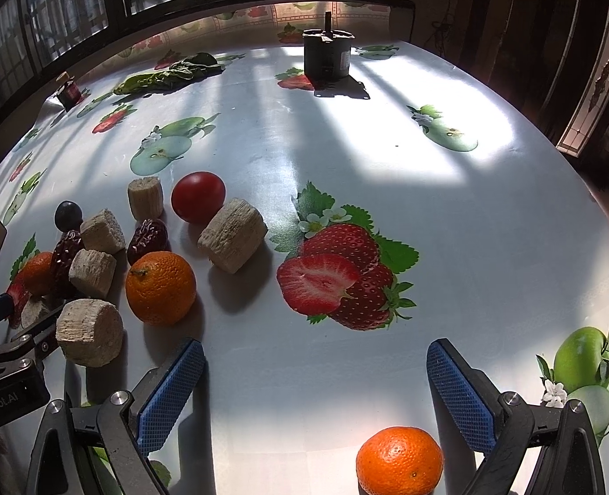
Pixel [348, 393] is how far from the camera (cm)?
9.8 cm
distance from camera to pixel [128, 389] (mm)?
98 mm
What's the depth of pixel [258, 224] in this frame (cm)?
12.6 cm
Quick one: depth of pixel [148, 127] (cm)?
23.3 cm
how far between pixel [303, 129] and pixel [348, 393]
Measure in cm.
19.2 cm
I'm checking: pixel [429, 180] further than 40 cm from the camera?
no
